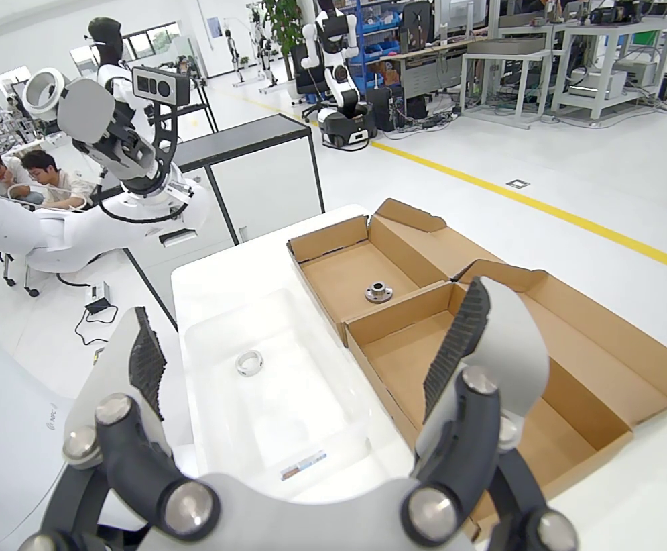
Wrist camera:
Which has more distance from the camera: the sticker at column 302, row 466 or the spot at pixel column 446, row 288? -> The spot at pixel column 446, row 288
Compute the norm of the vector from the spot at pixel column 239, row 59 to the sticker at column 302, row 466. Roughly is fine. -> 6.5 meters
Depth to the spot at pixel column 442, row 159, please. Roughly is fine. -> 3.1 meters
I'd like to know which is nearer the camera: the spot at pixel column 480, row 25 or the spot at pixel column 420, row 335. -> The spot at pixel column 420, row 335
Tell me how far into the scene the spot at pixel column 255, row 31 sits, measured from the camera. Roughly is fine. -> 5.1 meters
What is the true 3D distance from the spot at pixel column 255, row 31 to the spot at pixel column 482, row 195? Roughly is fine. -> 4.9 meters
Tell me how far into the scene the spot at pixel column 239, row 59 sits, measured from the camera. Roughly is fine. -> 5.4 meters
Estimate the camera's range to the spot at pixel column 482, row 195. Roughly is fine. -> 2.5 meters
